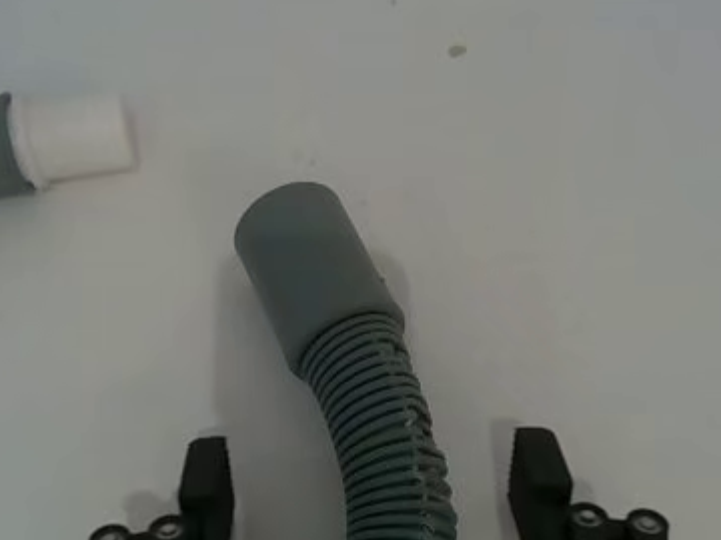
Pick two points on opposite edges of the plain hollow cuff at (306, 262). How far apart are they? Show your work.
Actual size ≈ 3.3 cm
Edges: (272, 192), (336, 321)
Apparent size = √((336 − 272)² + (321 − 192)²) = 144 px
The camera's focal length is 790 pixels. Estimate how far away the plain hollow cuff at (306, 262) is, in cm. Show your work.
Depth = focal length × actual size ÷ apparent size = 790 × 3.3 ÷ 144 = 18.1 cm
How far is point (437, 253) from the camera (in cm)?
19.4
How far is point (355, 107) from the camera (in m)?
0.21
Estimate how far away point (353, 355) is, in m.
0.17
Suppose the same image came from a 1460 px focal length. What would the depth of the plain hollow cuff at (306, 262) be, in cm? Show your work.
Depth = focal length × actual size ÷ apparent size = 1460 × 3.3 ÷ 144 = 33.5 cm
